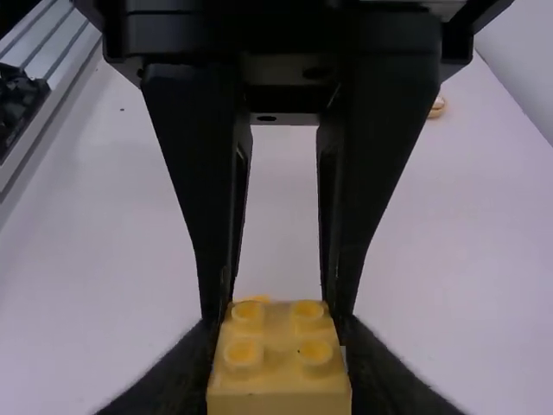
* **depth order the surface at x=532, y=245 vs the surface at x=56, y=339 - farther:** The surface at x=532, y=245
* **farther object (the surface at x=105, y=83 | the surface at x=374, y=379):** The surface at x=105, y=83
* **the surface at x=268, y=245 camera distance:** 34 cm
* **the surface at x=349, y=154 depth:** 8 cm
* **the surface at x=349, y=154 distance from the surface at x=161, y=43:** 5 cm
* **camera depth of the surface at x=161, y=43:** 7 cm
